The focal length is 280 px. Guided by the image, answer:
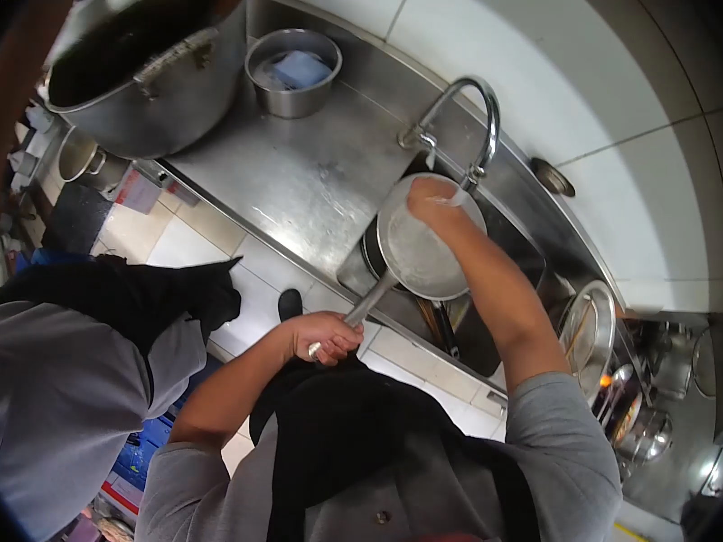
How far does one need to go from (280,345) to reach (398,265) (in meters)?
0.329

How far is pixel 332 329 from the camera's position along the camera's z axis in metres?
0.435

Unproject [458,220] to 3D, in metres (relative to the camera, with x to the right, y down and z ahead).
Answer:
(0.145, -0.075, 0.391)

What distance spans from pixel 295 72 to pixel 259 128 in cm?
13.6

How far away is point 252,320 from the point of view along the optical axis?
123.5 centimetres

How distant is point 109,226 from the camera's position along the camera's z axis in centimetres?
110.2

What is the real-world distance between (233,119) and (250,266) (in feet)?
2.995

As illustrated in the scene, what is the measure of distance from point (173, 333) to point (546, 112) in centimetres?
72.8

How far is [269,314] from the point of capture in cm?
126.7

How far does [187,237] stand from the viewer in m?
1.134

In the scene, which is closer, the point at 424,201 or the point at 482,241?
the point at 482,241

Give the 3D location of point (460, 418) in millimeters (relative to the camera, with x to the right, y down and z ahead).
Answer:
(563, 846, 1354)

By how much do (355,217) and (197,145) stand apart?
359 mm

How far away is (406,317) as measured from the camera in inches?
32.21

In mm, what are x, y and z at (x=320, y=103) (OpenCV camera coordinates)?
(-86, -352, 503)

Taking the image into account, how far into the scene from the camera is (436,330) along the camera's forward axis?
30.89 inches

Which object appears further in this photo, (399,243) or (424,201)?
(399,243)

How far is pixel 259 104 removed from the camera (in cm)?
47.8

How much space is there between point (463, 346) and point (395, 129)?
2.724 ft

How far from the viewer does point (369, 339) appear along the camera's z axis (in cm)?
137.6

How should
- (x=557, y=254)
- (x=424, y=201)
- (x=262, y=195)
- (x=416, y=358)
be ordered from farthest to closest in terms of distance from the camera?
(x=416, y=358), (x=557, y=254), (x=262, y=195), (x=424, y=201)

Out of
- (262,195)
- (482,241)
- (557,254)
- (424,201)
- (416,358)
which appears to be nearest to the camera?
(482,241)
